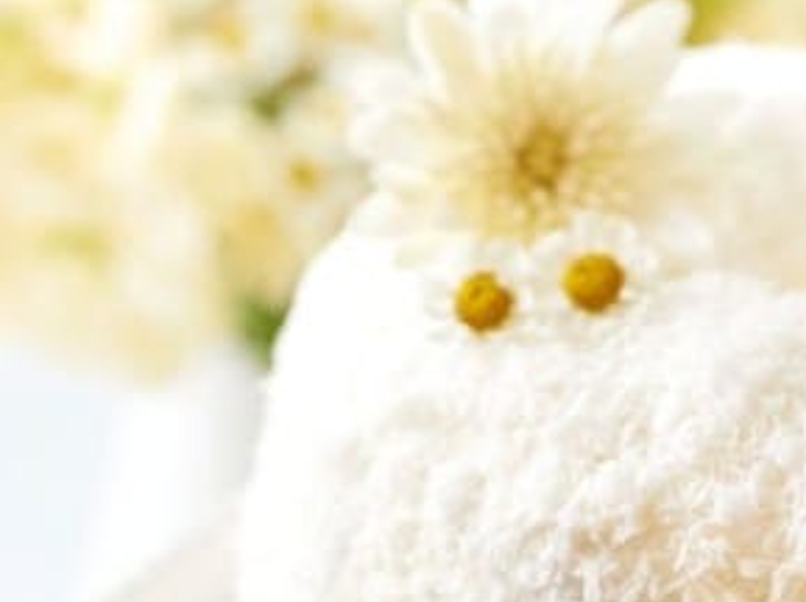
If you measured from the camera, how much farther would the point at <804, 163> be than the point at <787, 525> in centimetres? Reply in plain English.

by 11.8 centimetres

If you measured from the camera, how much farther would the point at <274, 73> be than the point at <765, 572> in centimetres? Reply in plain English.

by 33.4 centimetres

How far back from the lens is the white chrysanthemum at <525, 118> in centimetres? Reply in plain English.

Looks like 81.5 centimetres.

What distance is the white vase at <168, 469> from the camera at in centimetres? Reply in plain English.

About 112.7 centimetres from the camera.

